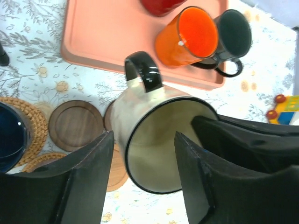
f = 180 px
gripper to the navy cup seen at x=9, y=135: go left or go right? Left.
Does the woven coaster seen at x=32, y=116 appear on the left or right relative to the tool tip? Left.
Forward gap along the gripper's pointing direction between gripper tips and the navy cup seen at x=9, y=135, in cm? 6.1 cm.
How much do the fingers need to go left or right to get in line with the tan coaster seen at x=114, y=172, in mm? Left: 57 mm.
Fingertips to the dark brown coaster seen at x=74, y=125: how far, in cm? 20.1 cm.
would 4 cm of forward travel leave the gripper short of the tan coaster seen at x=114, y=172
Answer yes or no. Yes.
